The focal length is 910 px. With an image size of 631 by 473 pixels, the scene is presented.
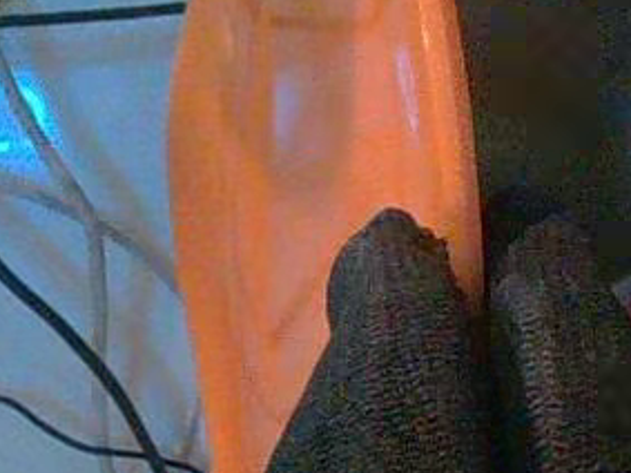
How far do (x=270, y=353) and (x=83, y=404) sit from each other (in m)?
0.353

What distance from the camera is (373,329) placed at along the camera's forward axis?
0.246 ft

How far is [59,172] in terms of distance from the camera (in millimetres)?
532

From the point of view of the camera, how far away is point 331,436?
0.224ft

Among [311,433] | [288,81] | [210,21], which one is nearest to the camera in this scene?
[311,433]

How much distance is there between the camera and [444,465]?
6.5 centimetres

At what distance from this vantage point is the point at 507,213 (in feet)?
0.302

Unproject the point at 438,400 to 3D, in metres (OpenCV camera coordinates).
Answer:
(0.009, 0.012, 0.069)

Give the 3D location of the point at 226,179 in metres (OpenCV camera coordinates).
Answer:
(-0.024, -0.015, 0.245)

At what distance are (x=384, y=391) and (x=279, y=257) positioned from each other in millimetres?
138

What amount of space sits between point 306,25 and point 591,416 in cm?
13.1

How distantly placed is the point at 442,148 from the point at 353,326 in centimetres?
2.5

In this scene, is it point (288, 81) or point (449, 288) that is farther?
point (288, 81)

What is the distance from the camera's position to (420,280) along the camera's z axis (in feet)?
0.263

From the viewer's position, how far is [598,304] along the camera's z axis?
0.073m

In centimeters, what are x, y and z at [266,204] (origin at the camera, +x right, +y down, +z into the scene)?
(-1.1, -0.7, 21.4)

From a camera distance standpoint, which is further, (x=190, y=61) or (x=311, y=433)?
(x=190, y=61)

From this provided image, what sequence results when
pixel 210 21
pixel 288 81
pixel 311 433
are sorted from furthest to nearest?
pixel 210 21 > pixel 288 81 > pixel 311 433

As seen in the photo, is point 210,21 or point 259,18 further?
point 210,21

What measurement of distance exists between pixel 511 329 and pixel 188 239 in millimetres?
226

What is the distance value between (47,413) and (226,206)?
1.104ft

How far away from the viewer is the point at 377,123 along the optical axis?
149 millimetres

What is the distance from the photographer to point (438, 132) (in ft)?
0.309
